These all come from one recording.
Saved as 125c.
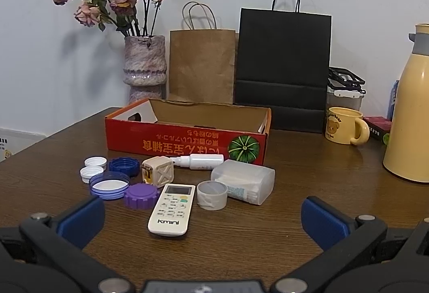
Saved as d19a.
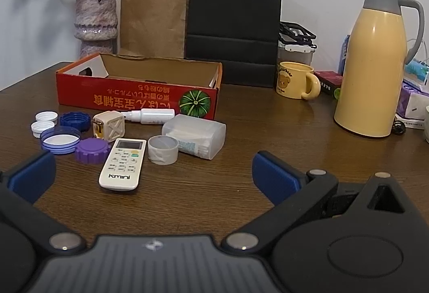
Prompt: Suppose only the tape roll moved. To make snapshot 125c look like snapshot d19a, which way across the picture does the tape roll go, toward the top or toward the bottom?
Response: toward the top

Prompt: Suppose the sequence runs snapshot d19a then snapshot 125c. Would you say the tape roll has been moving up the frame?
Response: no

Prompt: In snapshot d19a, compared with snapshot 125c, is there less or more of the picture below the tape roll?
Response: more

